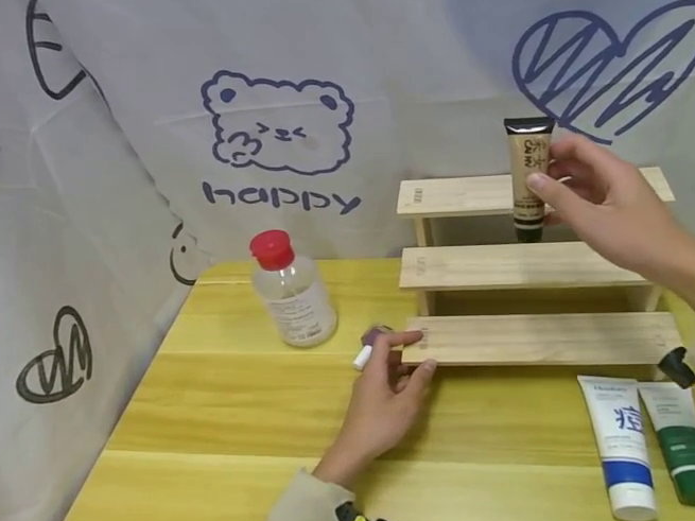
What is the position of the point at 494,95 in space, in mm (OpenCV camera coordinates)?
(153, -190, 532)

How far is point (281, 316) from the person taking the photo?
639 mm

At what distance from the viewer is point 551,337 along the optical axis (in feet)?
1.860

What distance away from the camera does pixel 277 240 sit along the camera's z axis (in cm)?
59.7

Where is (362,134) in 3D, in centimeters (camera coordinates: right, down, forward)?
(1.8, -16.3, 61.6)

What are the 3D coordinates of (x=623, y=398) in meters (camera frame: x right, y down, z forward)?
(0.286, 0.160, 0.532)

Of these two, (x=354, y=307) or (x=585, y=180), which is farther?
(x=354, y=307)

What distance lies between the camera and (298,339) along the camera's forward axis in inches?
26.52

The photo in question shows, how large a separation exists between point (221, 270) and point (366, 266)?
0.233 metres

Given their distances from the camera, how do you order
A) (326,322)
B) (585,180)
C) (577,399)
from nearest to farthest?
(585,180) → (577,399) → (326,322)

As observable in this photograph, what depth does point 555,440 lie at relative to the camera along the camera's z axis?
531mm

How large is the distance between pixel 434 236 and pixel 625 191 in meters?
0.346

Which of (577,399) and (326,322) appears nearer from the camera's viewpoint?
(577,399)

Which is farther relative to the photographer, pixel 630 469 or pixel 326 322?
pixel 326 322

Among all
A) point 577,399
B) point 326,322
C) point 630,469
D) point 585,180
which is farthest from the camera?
point 326,322

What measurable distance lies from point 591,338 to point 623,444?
12.0 cm

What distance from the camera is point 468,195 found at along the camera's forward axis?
59.2cm

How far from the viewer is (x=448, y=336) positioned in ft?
1.973

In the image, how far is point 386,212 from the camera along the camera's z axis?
708 millimetres

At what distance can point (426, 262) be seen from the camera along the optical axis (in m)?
0.609

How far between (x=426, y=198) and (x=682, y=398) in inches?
14.07

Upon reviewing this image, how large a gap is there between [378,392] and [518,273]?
0.692 feet

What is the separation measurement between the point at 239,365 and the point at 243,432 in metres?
0.103
